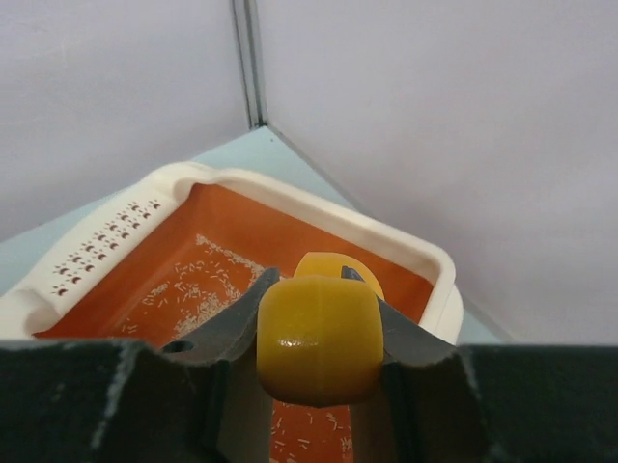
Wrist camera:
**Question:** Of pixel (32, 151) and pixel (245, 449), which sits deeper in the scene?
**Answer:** Pixel (32, 151)

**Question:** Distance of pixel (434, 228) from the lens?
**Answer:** 18.1 inches

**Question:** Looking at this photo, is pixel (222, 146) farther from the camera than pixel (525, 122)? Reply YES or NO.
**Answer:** YES

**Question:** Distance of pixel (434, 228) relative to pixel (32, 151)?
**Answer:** 21.5 inches

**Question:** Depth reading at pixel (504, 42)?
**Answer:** 11.3 inches

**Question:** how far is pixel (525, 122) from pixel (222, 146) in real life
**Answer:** 18.7 inches

